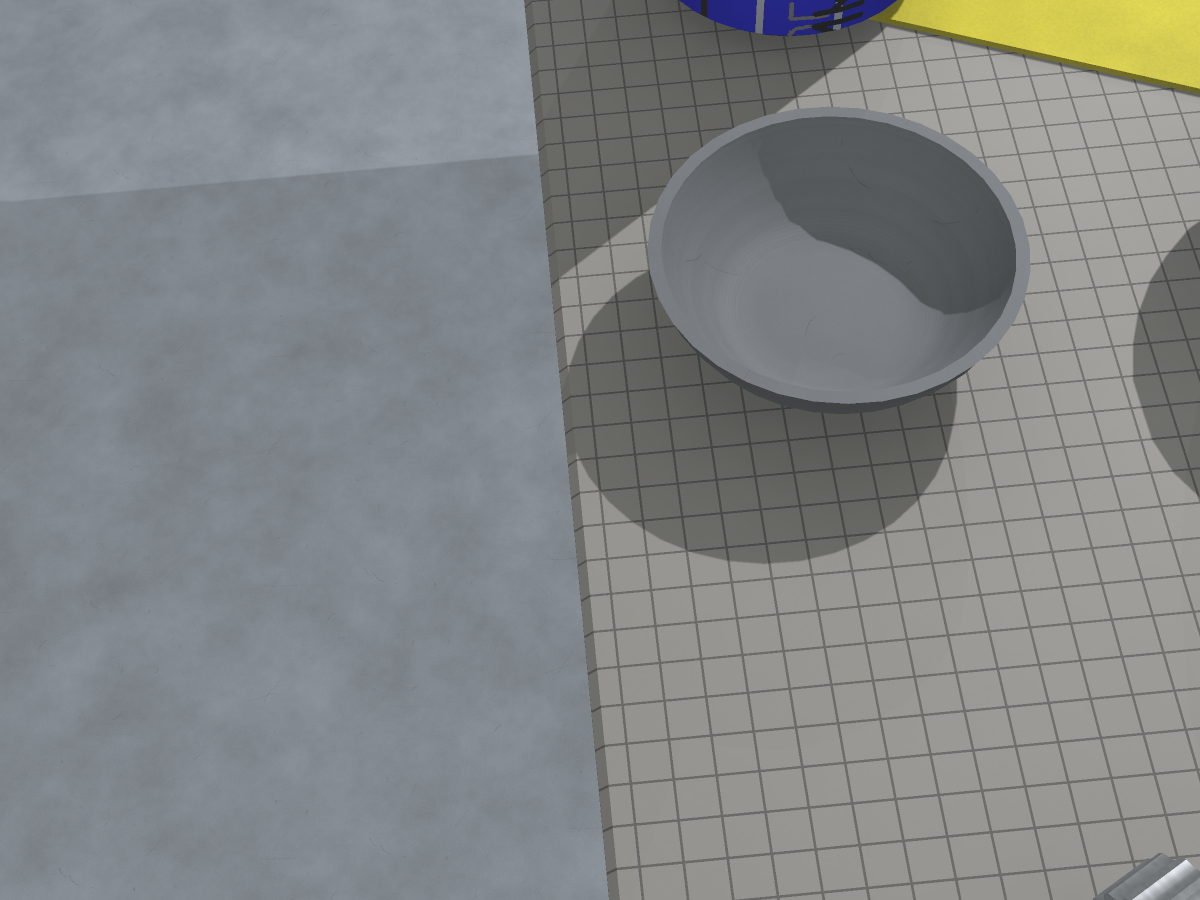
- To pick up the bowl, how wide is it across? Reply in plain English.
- About 8.2 centimetres.
